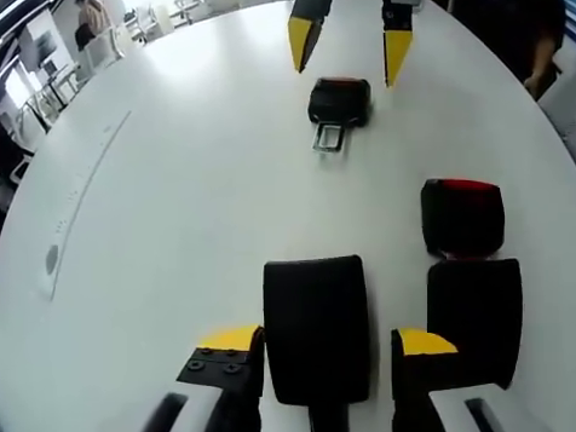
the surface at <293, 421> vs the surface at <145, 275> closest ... The surface at <293, 421>
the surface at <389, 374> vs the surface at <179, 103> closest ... The surface at <389, 374>
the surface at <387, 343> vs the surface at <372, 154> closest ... The surface at <387, 343>
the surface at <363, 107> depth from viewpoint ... 18.8 cm
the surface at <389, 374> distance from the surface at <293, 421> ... 6.0 cm
